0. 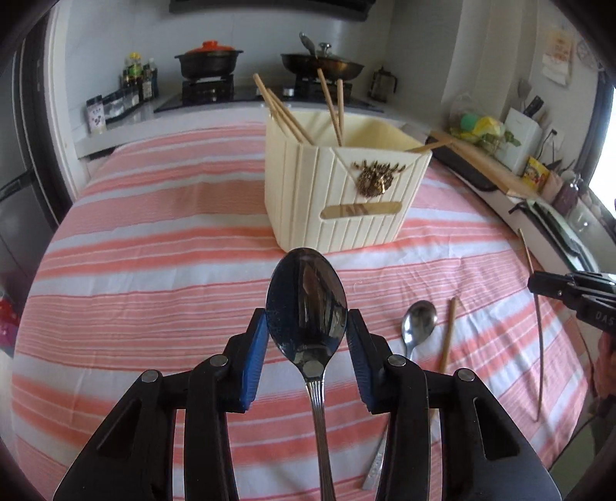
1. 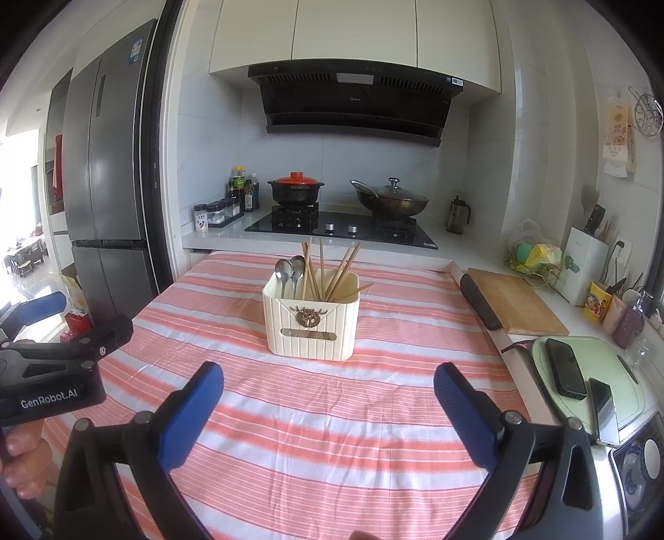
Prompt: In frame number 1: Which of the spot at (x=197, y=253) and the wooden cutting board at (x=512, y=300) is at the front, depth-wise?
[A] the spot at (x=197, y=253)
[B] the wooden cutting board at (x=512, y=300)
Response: B

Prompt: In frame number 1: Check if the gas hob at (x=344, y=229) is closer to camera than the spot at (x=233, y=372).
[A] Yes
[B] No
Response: B

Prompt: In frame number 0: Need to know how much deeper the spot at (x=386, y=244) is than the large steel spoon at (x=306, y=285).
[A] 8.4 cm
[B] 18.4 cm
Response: B

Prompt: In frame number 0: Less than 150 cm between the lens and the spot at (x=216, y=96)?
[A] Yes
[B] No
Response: A

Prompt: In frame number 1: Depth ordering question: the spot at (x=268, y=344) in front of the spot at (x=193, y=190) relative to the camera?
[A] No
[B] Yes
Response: B

